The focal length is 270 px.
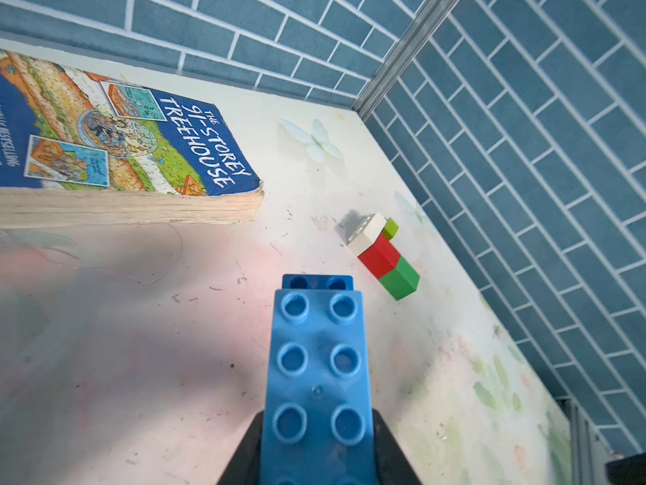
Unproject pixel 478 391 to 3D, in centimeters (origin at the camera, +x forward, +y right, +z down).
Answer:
(36.7, 21.3, 19.2)

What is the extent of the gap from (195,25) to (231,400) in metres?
0.387

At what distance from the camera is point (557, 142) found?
49.0cm

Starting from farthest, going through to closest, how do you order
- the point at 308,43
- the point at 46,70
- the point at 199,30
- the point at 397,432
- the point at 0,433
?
the point at 308,43, the point at 199,30, the point at 397,432, the point at 46,70, the point at 0,433

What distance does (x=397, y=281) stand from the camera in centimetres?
34.2

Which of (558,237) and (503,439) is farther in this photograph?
(558,237)

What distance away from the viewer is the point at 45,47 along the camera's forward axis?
260mm

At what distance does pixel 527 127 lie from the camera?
512 mm

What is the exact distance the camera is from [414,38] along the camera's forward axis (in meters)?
0.578

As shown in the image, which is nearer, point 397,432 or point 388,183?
point 397,432

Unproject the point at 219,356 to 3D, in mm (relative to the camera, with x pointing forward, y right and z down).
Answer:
(194, -76, 79)

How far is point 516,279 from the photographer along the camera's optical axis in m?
0.559

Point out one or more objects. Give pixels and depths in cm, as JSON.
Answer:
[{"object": "blue brick", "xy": [317, 370], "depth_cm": 7.6}]

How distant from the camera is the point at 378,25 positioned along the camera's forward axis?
51.3 cm

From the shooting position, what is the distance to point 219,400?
18.0 centimetres

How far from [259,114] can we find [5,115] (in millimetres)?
259

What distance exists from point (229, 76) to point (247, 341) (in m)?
0.370

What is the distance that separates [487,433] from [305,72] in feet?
1.901
